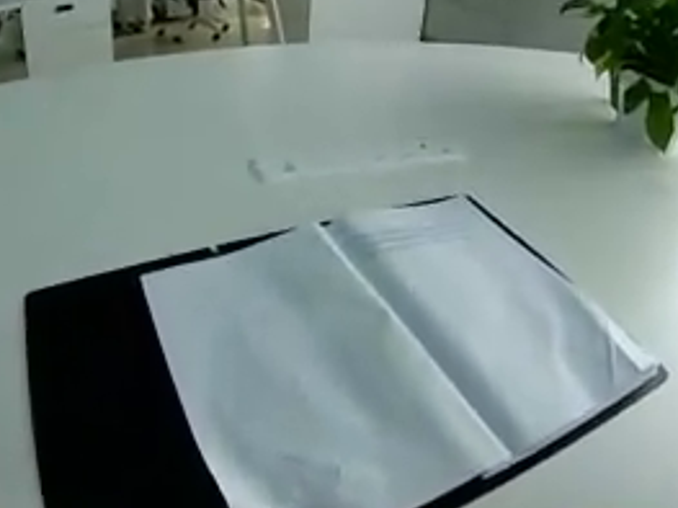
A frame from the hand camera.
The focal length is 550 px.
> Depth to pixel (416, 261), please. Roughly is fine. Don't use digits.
Twenty inches
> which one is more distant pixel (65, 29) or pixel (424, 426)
Pixel (65, 29)
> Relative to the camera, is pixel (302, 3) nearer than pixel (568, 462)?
No
